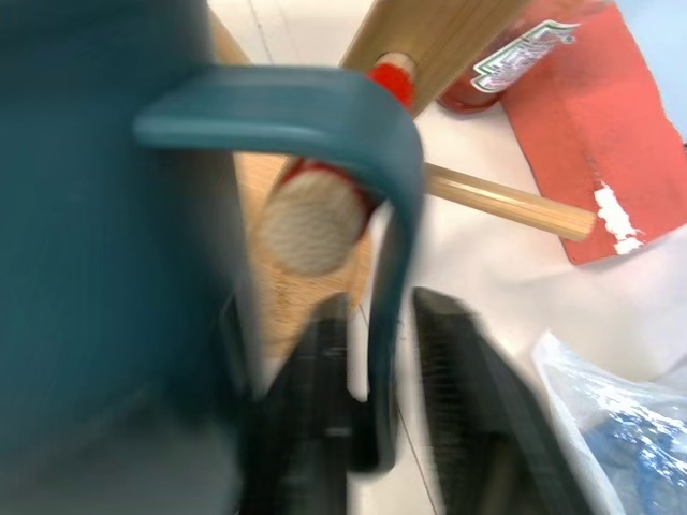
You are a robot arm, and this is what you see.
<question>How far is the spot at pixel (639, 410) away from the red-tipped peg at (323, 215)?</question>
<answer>About 0.245 meters</answer>
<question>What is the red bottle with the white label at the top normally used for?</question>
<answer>Holding ketchup or sauce</answer>
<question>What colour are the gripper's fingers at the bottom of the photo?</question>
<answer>Black</answer>
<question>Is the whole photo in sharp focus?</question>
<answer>No, the nearest objects are blurry while the background is somewhat clearer.</answer>
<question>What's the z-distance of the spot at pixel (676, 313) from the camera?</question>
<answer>About 0.319 meters</answer>
